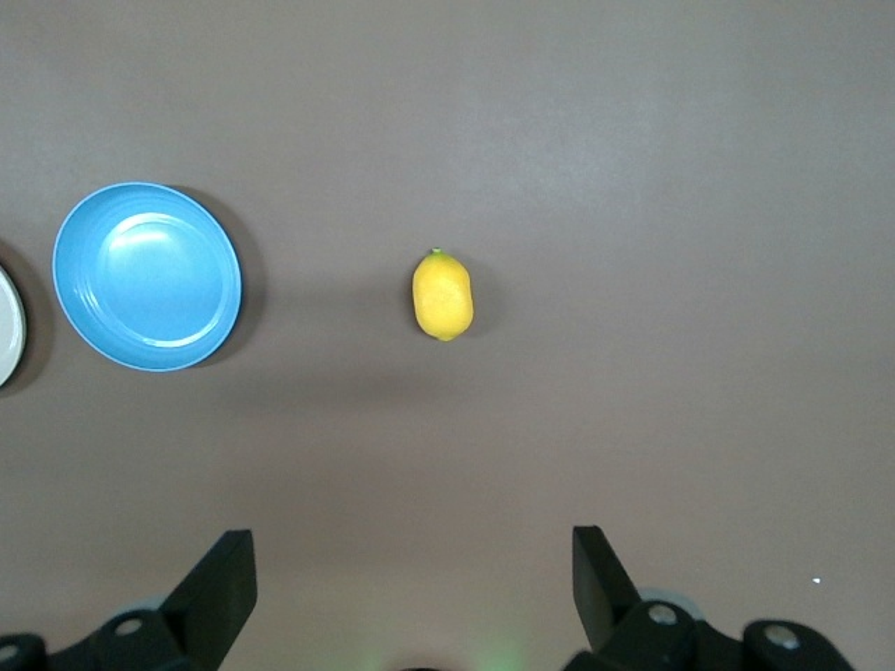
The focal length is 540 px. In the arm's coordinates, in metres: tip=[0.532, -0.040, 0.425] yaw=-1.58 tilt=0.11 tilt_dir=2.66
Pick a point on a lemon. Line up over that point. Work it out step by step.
Lemon: pixel (442, 295)
Where the gripper would land: (454, 318)
Error right in the picture ≈ -0.011 m
Error up in the picture ≈ 0.022 m
Picture right, in the arm's axes = (cos(yaw), sin(yaw)) = (cos(-1.58), sin(-1.58)) = (-0.009, -1.000)
Picture up, in the arm's axes = (-sin(yaw), cos(yaw)) = (1.000, -0.009)
Move = error right * picture right + error up * picture up = -0.011 * (-0.009, -1.000) + 0.022 * (1.000, -0.009) = (0.022, 0.011) m
Goal = tip + move = (0.532, -0.040) + (0.022, 0.011) = (0.554, -0.029) m
Length of the move = sqrt(0.022^2 + 0.011^2) = 0.025 m
Already lined up (within 0.02 m)? 0.025 >= 0.02, so no
